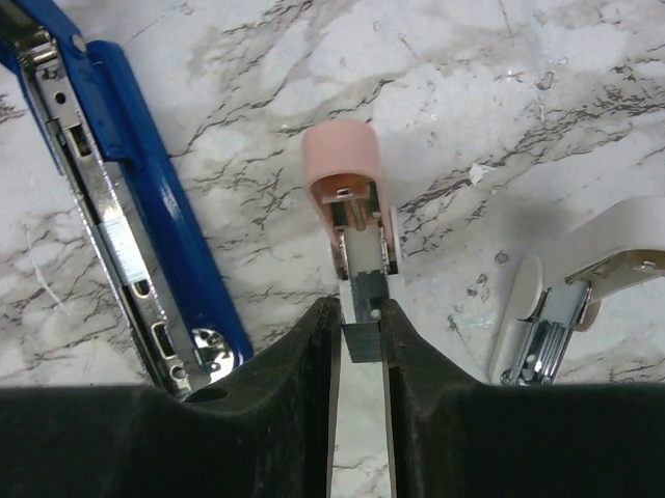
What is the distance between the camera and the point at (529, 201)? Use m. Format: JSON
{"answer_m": 0.179}

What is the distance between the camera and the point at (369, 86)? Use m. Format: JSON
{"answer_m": 0.178}

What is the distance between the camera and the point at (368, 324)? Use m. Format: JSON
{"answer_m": 0.149}

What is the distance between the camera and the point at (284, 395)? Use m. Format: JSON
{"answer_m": 0.073}

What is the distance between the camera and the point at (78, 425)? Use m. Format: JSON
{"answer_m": 0.034}

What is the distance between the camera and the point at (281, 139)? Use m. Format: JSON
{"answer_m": 0.186}

